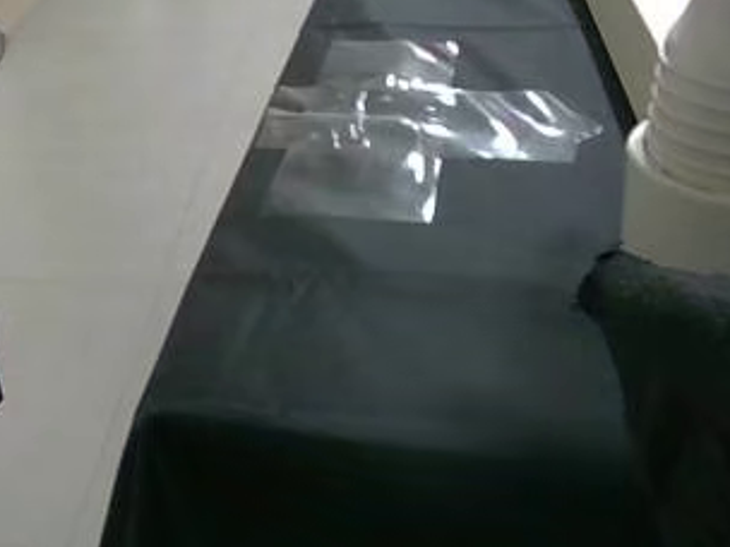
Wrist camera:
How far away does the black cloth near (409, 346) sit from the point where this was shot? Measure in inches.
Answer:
10.0 inches
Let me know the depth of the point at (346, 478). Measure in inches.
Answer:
9.1 inches
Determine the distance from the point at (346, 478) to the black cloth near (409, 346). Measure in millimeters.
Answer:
40 millimeters
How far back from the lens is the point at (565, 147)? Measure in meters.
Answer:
0.349 meters
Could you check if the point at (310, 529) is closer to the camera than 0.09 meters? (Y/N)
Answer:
N
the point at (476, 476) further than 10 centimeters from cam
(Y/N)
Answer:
Y
